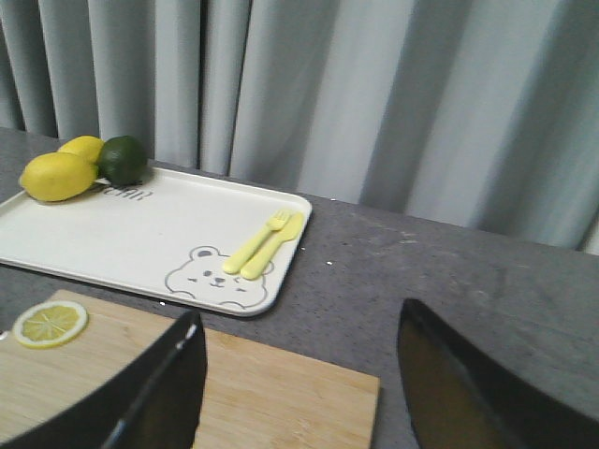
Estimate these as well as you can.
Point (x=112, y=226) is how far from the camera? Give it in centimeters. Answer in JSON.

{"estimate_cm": 58.3}

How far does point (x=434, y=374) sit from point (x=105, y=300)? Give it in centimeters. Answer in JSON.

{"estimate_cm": 45.0}

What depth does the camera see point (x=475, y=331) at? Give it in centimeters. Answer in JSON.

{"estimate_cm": 49.8}

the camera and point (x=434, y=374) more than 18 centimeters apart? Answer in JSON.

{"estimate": false}

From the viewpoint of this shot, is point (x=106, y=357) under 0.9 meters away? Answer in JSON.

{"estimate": true}

